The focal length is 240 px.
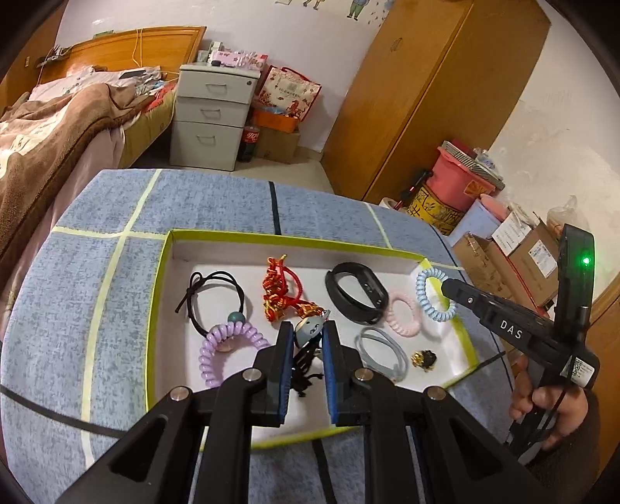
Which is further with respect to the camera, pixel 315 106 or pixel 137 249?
pixel 315 106

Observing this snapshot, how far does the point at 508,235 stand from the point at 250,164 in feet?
4.61

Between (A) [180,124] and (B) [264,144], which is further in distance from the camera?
(B) [264,144]

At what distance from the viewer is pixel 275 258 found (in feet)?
0.69

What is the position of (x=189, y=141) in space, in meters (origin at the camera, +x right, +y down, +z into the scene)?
(-0.610, -0.654, 1.009)

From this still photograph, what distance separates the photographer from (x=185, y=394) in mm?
65

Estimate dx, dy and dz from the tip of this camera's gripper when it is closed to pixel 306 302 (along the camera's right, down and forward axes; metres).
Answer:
(0.000, -0.006, 0.066)

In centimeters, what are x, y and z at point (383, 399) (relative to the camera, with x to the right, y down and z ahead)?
(2.5, 4.2, 6.5)

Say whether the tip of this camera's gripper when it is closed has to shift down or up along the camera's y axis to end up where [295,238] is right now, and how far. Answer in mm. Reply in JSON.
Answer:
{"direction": "up", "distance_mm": 59}

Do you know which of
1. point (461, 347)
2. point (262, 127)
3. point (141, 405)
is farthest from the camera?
point (262, 127)

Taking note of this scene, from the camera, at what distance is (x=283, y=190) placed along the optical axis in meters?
0.30

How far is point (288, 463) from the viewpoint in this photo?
11.3 centimetres

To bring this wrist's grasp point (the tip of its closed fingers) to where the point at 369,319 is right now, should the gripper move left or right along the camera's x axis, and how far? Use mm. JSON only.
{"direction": "right", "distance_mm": 56}

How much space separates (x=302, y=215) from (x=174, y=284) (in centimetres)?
17.0

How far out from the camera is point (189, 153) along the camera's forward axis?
1.06 meters

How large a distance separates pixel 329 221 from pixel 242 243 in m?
0.14

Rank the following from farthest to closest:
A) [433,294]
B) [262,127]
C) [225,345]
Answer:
1. [262,127]
2. [433,294]
3. [225,345]

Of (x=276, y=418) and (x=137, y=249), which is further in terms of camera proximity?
(x=137, y=249)

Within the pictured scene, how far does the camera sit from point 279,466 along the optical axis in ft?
0.36

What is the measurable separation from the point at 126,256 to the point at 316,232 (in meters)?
0.20

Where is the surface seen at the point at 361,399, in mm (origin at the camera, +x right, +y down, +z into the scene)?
(19, 45, 70)

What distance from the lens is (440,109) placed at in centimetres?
73.3

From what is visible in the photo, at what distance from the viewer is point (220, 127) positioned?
1003mm

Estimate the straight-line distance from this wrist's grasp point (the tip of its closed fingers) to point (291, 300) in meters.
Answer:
0.06

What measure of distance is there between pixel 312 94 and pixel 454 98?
0.85m

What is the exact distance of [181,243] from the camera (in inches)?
6.72

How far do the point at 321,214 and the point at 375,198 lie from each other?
2.955 ft
